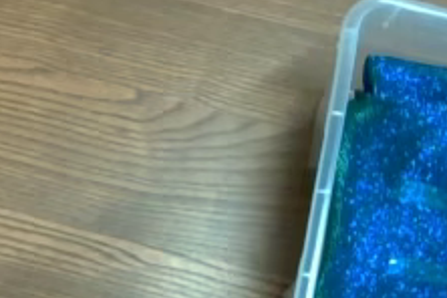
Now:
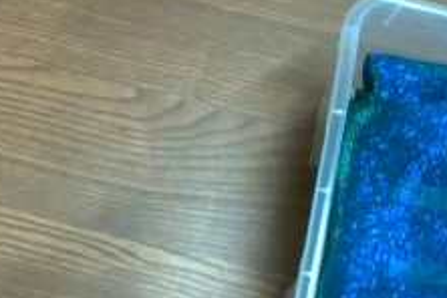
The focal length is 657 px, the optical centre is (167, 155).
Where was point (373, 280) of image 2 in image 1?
[372, 279]
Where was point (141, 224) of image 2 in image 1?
[141, 226]
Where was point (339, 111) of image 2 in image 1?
[338, 113]
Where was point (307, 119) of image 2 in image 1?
[305, 121]
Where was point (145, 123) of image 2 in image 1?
[145, 125]
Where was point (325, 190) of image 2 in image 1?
[324, 191]
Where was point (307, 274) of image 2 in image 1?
[305, 275]
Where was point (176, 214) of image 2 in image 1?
[175, 216]
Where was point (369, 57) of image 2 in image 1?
[369, 59]
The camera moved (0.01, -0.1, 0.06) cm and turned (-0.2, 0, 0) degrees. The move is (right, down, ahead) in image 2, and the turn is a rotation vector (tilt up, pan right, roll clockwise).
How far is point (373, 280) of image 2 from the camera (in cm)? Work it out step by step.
Match in image 1: (372, 279)
Lens distortion: small
Without the rotation = (372, 279) rotated by (0.2, 0, 0) degrees = (372, 277)
Disparity in y = 277 - 280 = -3 px, too small to triangulate
Estimated depth ~ 39.4 cm
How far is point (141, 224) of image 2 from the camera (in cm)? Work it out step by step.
Match in image 1: (141, 226)
Lens distortion: small
Without the rotation = (141, 226) rotated by (0.2, 0, 0) degrees = (141, 224)
Disparity in x = 141 - 141 = 0 px, too small to triangulate
Estimated depth ~ 51.6 cm
